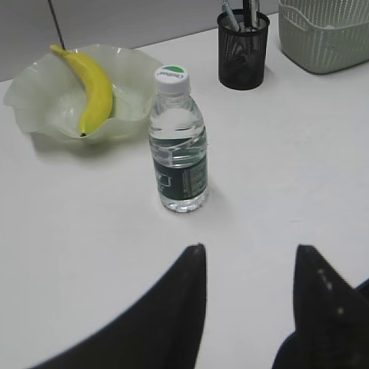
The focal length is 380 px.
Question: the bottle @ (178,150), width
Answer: 5.7cm

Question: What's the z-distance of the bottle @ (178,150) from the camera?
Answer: 37.4cm

